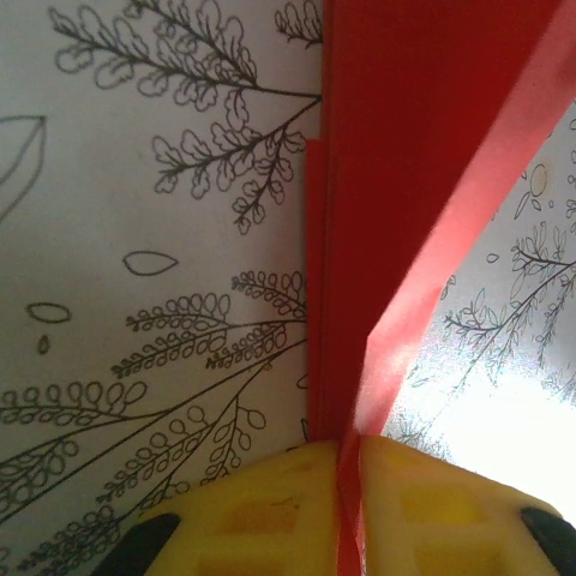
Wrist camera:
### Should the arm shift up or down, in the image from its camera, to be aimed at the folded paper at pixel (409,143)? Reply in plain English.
Move up in the image.

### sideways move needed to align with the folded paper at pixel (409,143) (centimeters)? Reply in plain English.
0.9cm right, more or less.

